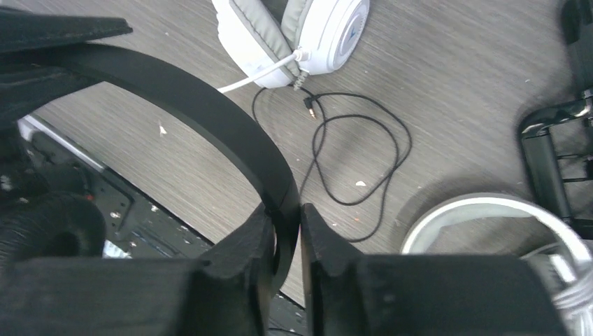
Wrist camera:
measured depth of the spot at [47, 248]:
6 inches.
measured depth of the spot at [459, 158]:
13 inches.
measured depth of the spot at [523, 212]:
11 inches.
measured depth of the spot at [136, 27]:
16 inches.
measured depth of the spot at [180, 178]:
17 inches.
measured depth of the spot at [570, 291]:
10 inches.
